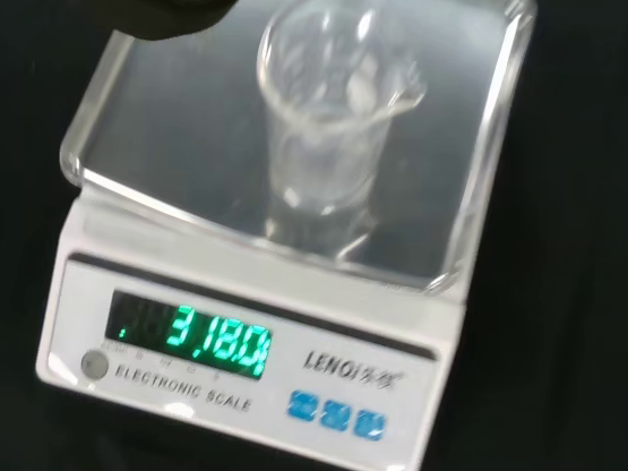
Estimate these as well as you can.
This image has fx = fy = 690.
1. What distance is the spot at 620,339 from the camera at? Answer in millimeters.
Around 368 millimeters
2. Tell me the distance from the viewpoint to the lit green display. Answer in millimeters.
Around 325 millimeters
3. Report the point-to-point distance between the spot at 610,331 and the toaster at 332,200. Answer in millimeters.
This image doesn't seem to have a toaster in it.
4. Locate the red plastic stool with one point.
The camera can't see the red plastic stool from here.
